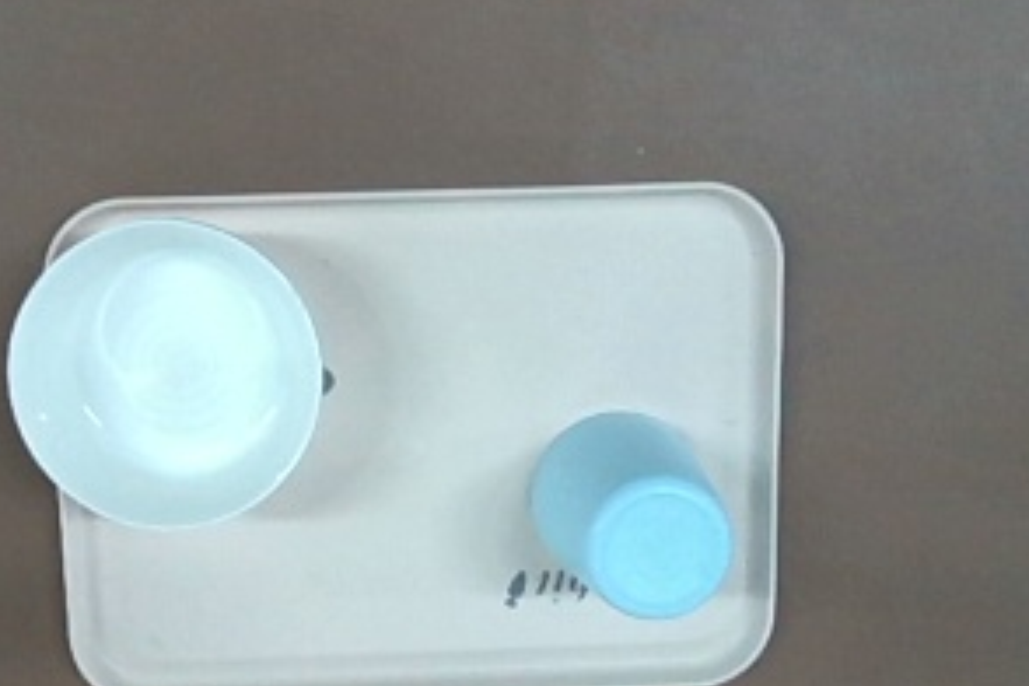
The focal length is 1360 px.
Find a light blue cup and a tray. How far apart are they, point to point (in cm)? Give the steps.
Light blue cup: at (624, 505), depth ~ 49.7 cm
Tray: at (484, 313), depth ~ 56.7 cm
Gap across the image ~ 8.8 cm
Depth gap = 56.7 - 49.7 = 7.0 cm
Straight-line distance = sqrt(gap across the image**2 + depth gap**2) = sqrt(8.8**2 + 7.0**2) = 11.2 cm
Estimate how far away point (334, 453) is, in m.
0.576
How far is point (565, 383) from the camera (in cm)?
57.3
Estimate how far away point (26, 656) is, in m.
0.587
